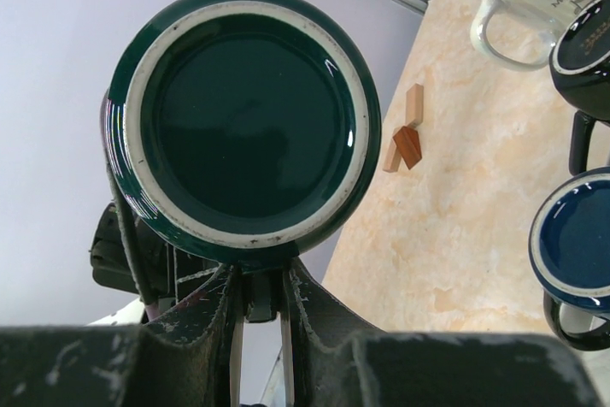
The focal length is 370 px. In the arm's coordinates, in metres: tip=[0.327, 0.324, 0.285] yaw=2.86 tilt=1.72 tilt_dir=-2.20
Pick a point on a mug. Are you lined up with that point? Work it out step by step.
Mug: at (582, 238)
Where the gripper would land if it went straight down: right of the image
Gap right in the image: about 0.051 m (measured in the arm's xy plane; from this camera angle, the point appears left of the landing spot)
Gap up in the image: about 0.049 m
Image right, in the arm's axes = (cos(yaw), sin(yaw)) = (cos(2.86), sin(2.86)) = (-0.961, 0.278)
Image up, in the arm's axes = (-sin(yaw), cos(yaw)) = (-0.278, -0.961)
Move = gap right * image right + gap up * image up = 0.051 * (-0.961, 0.278) + 0.049 * (-0.278, -0.961) = (-0.063, -0.033) m
Target = tip + move = (0.327, 0.324) + (-0.063, -0.033) = (0.264, 0.291) m
Length of the move = sqrt((-0.063)^2 + (-0.033)^2) = 0.071 m
Lined up (within 0.02 m)? 0.071 >= 0.02, so no
